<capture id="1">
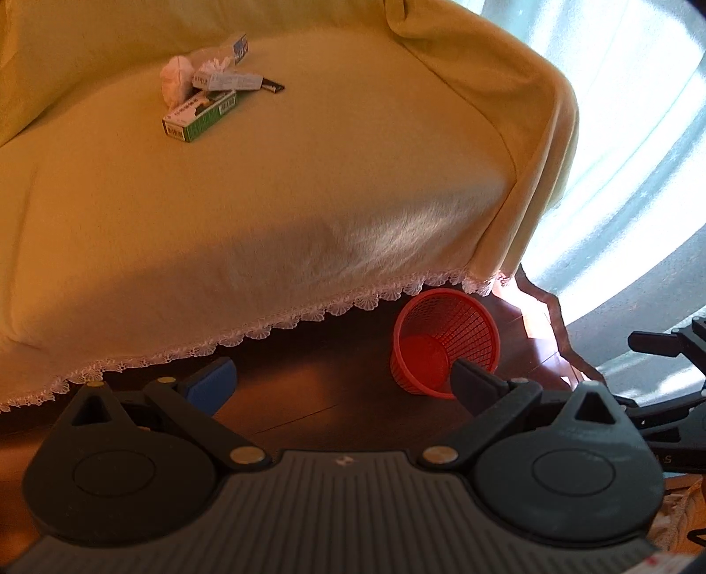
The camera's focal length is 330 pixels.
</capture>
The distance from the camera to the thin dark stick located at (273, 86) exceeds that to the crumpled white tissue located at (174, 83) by 0.08 metres.
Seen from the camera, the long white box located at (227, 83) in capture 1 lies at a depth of 0.41 metres.
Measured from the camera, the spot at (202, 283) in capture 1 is 0.40 metres away.
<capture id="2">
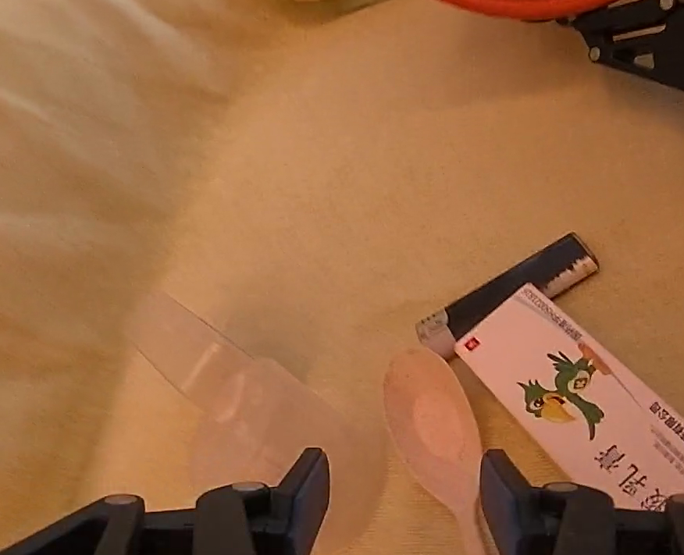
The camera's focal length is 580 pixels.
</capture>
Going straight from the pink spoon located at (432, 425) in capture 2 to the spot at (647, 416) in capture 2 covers 0.08 metres.
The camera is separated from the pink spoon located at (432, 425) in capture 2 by 0.21 metres.
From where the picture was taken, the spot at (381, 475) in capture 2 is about 0.22 metres away.
